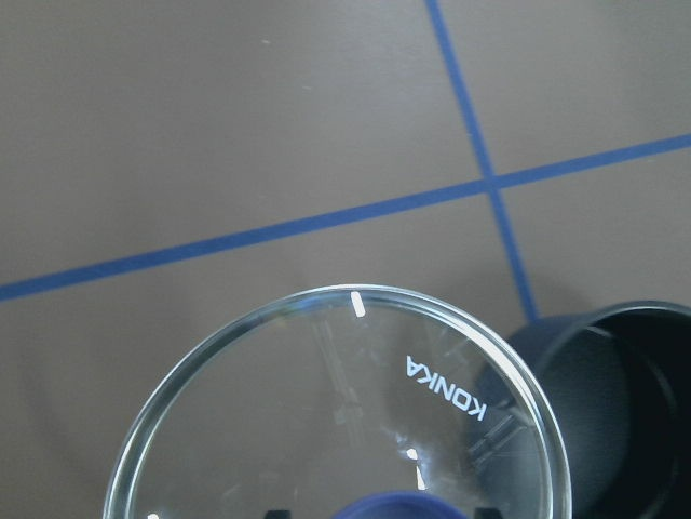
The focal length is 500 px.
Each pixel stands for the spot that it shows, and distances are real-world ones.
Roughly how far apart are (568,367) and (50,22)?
0.42 metres

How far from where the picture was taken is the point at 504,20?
38.8cm

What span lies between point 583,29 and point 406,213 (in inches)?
8.39

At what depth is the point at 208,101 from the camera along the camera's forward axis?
0.35 meters

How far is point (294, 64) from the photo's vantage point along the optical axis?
35.8 cm

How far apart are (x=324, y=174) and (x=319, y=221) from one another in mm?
34

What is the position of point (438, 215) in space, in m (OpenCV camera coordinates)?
(0.067, -0.033, 0.362)

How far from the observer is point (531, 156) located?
0.38m

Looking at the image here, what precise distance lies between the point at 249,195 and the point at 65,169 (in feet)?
0.39

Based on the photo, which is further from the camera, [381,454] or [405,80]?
[405,80]

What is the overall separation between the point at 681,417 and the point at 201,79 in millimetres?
392

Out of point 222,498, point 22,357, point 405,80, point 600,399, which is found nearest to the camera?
point 222,498

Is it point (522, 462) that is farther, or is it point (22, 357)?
point (22, 357)

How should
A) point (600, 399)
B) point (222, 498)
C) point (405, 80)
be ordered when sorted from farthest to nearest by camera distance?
1. point (405, 80)
2. point (600, 399)
3. point (222, 498)

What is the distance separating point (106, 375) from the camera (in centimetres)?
31.6

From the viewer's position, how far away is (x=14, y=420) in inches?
12.00

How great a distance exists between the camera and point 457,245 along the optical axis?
36.1 cm

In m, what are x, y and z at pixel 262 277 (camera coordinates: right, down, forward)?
(-0.056, 0.011, 0.338)

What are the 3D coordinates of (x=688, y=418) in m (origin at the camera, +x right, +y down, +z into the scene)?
(0.220, 0.101, 0.320)

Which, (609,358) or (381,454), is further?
(609,358)

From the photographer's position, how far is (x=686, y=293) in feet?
1.26

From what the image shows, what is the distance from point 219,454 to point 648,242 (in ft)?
1.14

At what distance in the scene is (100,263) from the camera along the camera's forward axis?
0.32 metres
